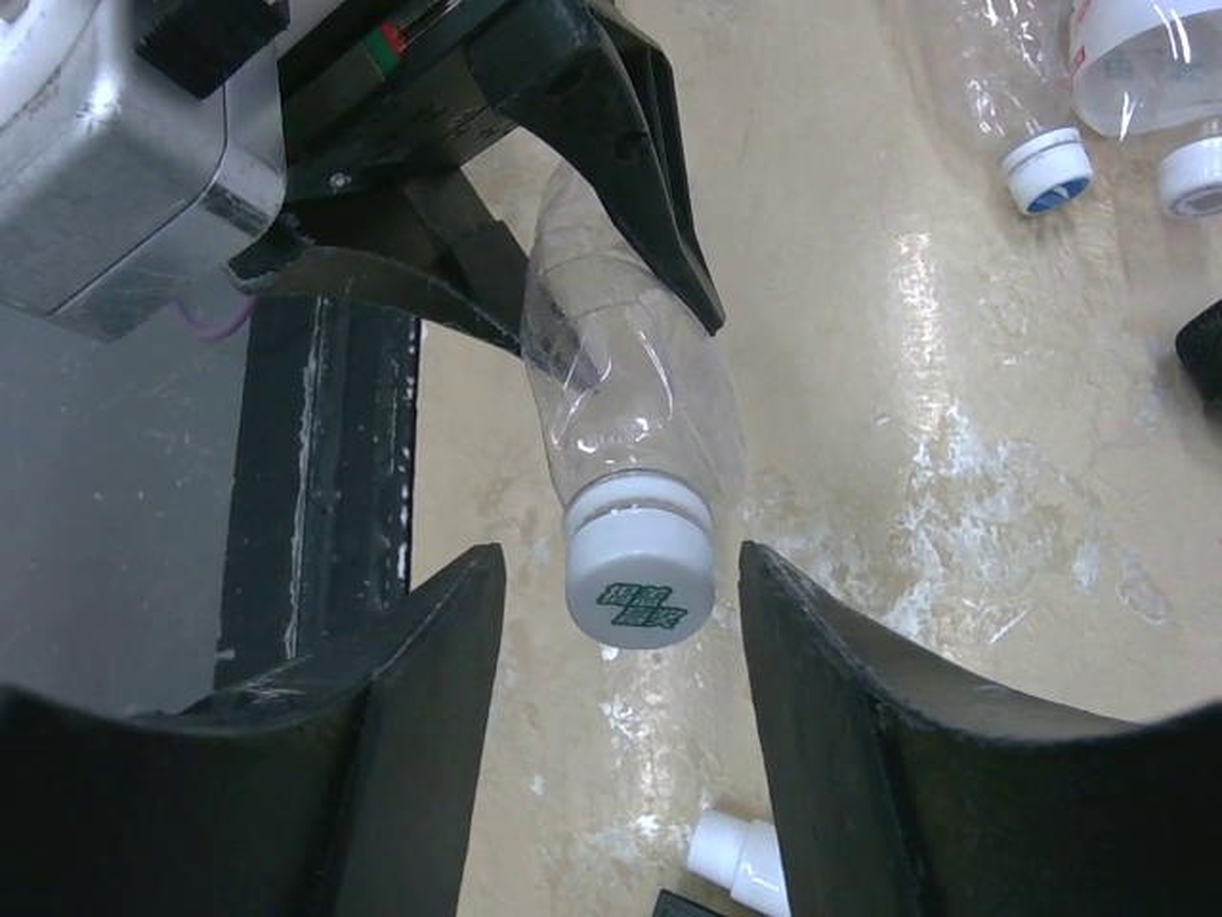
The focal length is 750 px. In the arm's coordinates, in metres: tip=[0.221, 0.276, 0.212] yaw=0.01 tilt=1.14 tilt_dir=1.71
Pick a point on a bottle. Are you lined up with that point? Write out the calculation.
Bottle: pixel (631, 381)
Where the gripper would land if lowered straight down: (619, 560)
Gap right in the picture ~ -0.001 m
Gap up in the picture ~ 0.041 m
Picture right, in the arm's axes = (cos(yaw), sin(yaw)) = (cos(0.01), sin(0.01)) = (1.000, 0.010)
Picture up, in the arm's axes = (-sin(yaw), cos(yaw)) = (-0.010, 1.000)
Move = gap right * picture right + gap up * picture up = -0.001 * (1.000, 0.010) + 0.041 * (-0.010, 1.000) = (-0.001, 0.041) m
Goal = tip + move = (0.221, 0.276) + (-0.001, 0.041) = (0.220, 0.317) m
Distance to move = sqrt((-0.001)**2 + 0.041**2) = 0.041 m
Lined up (within 0.02 m)? 0.041 >= 0.02, so no
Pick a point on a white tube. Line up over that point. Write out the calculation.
White tube: pixel (736, 854)
Where the gripper would land if lowered straight down: (619, 560)
Gap right in the picture ~ -0.003 m
Gap up in the picture ~ -0.093 m
Picture right, in the arm's axes = (cos(yaw), sin(yaw)) = (cos(0.01), sin(0.01)) = (1.000, 0.010)
Picture up, in the arm's axes = (-sin(yaw), cos(yaw)) = (-0.010, 1.000)
Move = gap right * picture right + gap up * picture up = -0.003 * (1.000, 0.010) + (-0.093) * (-0.010, 1.000) = (-0.002, -0.093) m
Goal = tip + move = (0.221, 0.276) + (-0.002, -0.093) = (0.219, 0.183) m
Distance to move = sqrt((-0.002)**2 + (-0.093)**2) = 0.093 m
Already lined up (within 0.02 m)? 0.093 >= 0.02, so no
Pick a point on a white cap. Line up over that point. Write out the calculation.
White cap: pixel (1051, 172)
Where the gripper would land if lowered straight down: (619, 560)
Gap right in the picture ~ 0.137 m
Gap up in the picture ~ 0.176 m
Picture right, in the arm's axes = (cos(yaw), sin(yaw)) = (cos(0.01), sin(0.01)) = (1.000, 0.010)
Picture up, in the arm's axes = (-sin(yaw), cos(yaw)) = (-0.010, 1.000)
Move = gap right * picture right + gap up * picture up = 0.137 * (1.000, 0.010) + 0.176 * (-0.010, 1.000) = (0.135, 0.177) m
Goal = tip + move = (0.221, 0.276) + (0.135, 0.177) = (0.356, 0.453) m
Distance to move = sqrt(0.135**2 + 0.177**2) = 0.223 m
Already lined up (within 0.02 m)? 0.223 >= 0.02, so no
